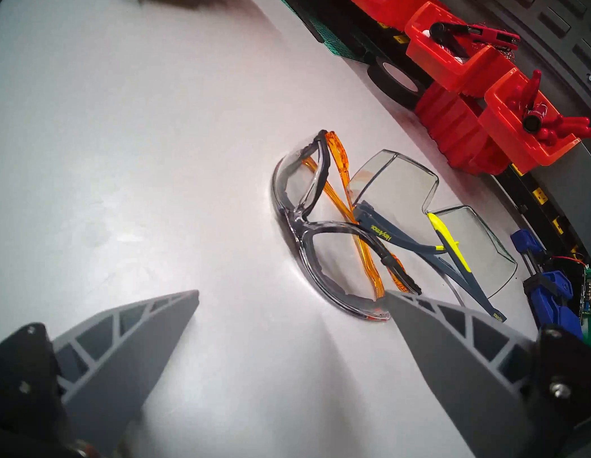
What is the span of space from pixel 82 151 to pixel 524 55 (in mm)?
574

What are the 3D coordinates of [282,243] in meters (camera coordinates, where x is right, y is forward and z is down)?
(-0.009, 0.176, 0.009)

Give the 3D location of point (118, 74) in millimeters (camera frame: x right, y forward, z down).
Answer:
(-137, 186, -119)

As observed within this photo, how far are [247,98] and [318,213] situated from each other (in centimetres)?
13.1

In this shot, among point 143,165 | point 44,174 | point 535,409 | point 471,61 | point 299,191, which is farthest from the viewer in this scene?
point 471,61

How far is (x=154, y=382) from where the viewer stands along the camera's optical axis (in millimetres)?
84

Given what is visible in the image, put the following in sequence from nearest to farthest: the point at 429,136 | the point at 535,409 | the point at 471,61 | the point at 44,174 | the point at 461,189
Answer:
the point at 535,409 → the point at 44,174 → the point at 471,61 → the point at 461,189 → the point at 429,136

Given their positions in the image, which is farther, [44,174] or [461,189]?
[461,189]

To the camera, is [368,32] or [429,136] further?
[368,32]

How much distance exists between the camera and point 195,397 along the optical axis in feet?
0.364

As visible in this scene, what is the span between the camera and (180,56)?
233 mm

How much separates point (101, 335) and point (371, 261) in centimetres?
16.6

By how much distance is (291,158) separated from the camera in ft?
0.715

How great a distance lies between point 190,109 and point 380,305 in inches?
7.83

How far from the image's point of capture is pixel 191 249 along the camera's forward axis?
0.477 feet

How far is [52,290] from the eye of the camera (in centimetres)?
10.4

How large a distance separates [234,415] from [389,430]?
0.294 ft

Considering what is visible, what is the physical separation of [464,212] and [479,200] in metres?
0.223

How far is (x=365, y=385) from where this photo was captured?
0.491 feet

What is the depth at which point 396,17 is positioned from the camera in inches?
14.34

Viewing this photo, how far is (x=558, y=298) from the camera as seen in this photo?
0.954 feet

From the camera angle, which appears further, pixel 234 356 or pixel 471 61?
pixel 471 61

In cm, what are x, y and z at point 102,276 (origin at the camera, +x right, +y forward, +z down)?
(-8.9, 11.8, 2.2)
